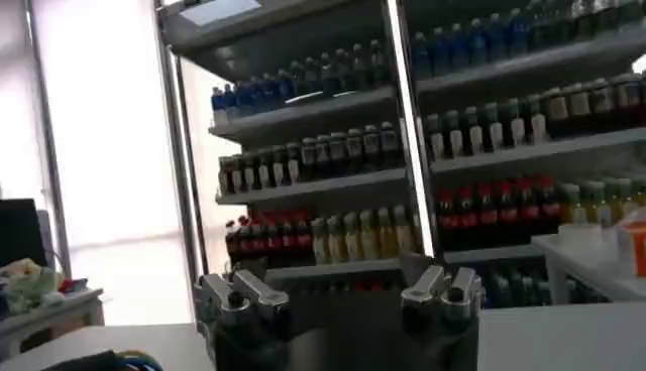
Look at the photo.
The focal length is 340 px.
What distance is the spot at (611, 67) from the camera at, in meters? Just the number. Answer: 1.383
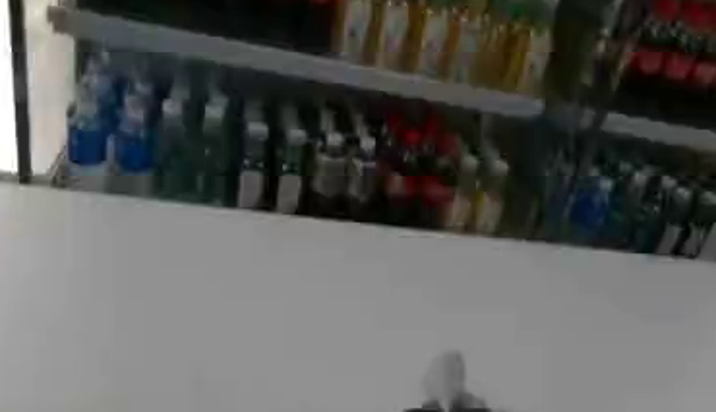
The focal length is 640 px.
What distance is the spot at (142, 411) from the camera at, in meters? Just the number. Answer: 0.286
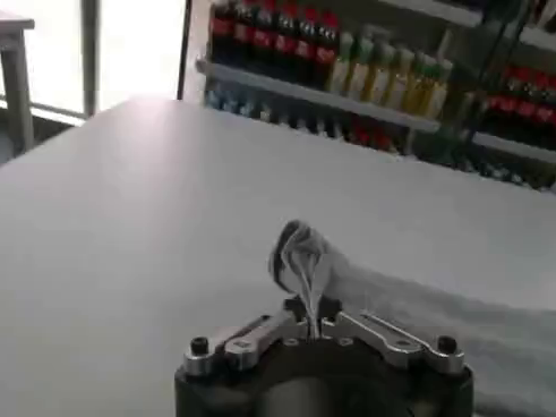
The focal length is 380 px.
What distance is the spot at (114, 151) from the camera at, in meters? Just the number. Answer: 0.415
